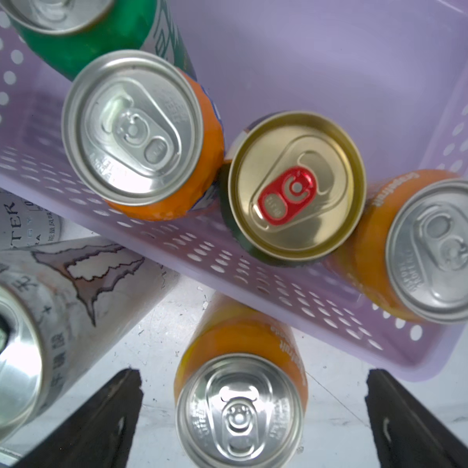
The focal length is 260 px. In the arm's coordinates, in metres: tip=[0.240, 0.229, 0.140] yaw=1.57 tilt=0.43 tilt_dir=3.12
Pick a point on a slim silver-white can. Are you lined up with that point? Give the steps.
Slim silver-white can: pixel (5, 322)
Spot straight below the gripper: (254, 360)
Offset right in the image: about -0.074 m
Offset up in the image: about 0.026 m
Image right, in the arm's axes = (cos(yaw), sin(yaw)) = (cos(1.57), sin(1.57)) = (0.001, 1.000)
Image up, in the arm's axes = (-sin(yaw), cos(yaw)) = (-1.000, 0.001)
Move = offset right * image right + offset up * image up = -0.074 * (0.001, 1.000) + 0.026 * (-1.000, 0.001) = (-0.026, -0.074) m
Target = tip + move = (0.240, 0.229) + (-0.026, -0.074) = (0.214, 0.155) m
Distance to move = sqrt((-0.026)^2 + (-0.074)^2) = 0.078 m
Lined up (within 0.02 m)? 0.078 >= 0.02, so no
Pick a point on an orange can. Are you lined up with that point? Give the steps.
Orange can: pixel (140, 121)
Spot straight below the gripper: (254, 360)
Offset right in the image: about -0.044 m
Offset up in the image: about 0.090 m
Image right, in the arm's axes = (cos(yaw), sin(yaw)) = (cos(1.57), sin(1.57)) = (0.001, 1.000)
Image up, in the arm's axes = (-sin(yaw), cos(yaw)) = (-1.000, 0.001)
Move = offset right * image right + offset up * image up = -0.044 * (0.001, 1.000) + 0.090 * (-1.000, 0.001) = (-0.090, -0.044) m
Target = tip + move = (0.240, 0.229) + (-0.090, -0.044) = (0.150, 0.185) m
Distance to move = sqrt((-0.090)^2 + (-0.044)^2) = 0.100 m
Lined up (within 0.02 m)? 0.100 >= 0.02, so no
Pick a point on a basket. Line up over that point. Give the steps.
Basket: pixel (413, 70)
Spot straight below the gripper: (254, 360)
Offset right in the image: about 0.124 m
Offset up in the image: about 0.167 m
Image right, in the arm's axes = (cos(yaw), sin(yaw)) = (cos(1.57), sin(1.57)) = (0.001, 1.000)
Image up, in the arm's axes = (-sin(yaw), cos(yaw)) = (-1.000, 0.001)
Move = offset right * image right + offset up * image up = 0.124 * (0.001, 1.000) + 0.167 * (-1.000, 0.001) = (-0.167, 0.124) m
Target = tip + move = (0.240, 0.229) + (-0.167, 0.124) = (0.073, 0.353) m
Distance to move = sqrt((-0.167)^2 + 0.124^2) = 0.208 m
Lined up already (within 0.02 m)? 0.208 >= 0.02, so no
